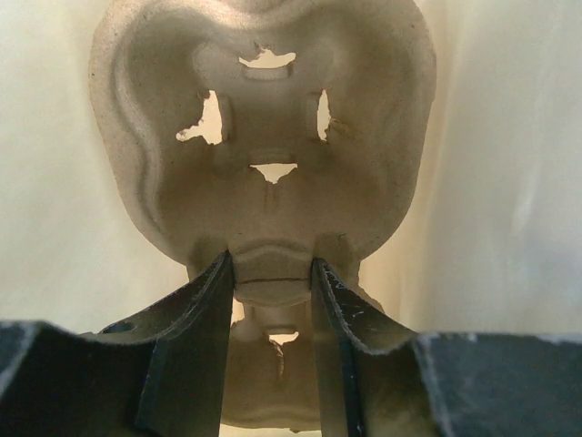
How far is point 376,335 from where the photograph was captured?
0.071 m

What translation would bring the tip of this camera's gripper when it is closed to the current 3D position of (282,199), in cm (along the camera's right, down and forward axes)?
(0.3, -2.6, 0.0)

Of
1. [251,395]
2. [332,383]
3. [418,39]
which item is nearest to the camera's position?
[332,383]

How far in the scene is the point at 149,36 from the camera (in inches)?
4.35

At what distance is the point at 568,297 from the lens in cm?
24.0

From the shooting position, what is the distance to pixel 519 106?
22.6 cm

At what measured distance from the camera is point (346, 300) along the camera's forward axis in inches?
3.76

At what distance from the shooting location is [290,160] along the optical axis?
0.154 meters

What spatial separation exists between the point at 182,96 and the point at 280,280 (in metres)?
0.080

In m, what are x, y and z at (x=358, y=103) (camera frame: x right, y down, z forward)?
(0.025, -0.042, 0.129)

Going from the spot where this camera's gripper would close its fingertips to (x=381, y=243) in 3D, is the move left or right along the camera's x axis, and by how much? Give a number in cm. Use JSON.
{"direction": "right", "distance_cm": 4.2}

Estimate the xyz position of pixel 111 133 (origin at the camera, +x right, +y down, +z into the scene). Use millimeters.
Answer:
(-59, -29, 117)

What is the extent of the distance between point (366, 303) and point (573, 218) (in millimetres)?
213

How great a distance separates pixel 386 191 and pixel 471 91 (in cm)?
15.5

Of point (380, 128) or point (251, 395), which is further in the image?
point (251, 395)

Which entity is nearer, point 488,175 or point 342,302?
point 342,302

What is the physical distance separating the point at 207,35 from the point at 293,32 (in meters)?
0.028

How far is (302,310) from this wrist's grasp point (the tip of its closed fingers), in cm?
2.8

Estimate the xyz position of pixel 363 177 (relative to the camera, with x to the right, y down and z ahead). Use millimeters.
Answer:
(28, -17, 137)

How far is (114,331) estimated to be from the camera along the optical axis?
7.1 cm

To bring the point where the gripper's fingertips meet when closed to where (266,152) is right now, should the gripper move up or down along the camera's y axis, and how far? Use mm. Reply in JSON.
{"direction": "up", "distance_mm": 47}

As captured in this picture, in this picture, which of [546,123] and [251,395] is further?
[546,123]

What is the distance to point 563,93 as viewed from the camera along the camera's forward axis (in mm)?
213

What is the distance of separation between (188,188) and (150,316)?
0.228 ft

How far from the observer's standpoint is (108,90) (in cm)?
11.1

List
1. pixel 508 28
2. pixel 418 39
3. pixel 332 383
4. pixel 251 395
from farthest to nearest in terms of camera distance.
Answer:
pixel 508 28, pixel 251 395, pixel 418 39, pixel 332 383
